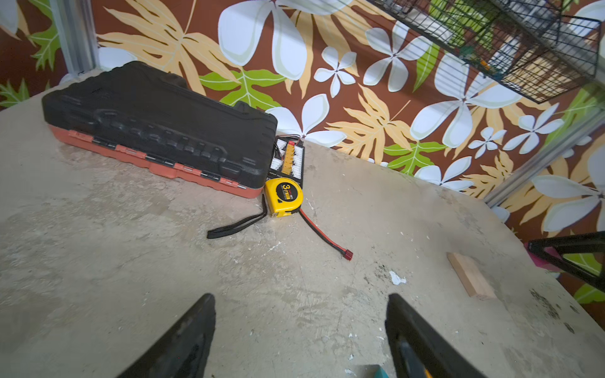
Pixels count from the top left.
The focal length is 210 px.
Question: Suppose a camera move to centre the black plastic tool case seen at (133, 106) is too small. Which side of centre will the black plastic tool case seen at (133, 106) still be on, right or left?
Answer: left

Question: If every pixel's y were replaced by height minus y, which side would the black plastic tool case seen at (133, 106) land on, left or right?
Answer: left

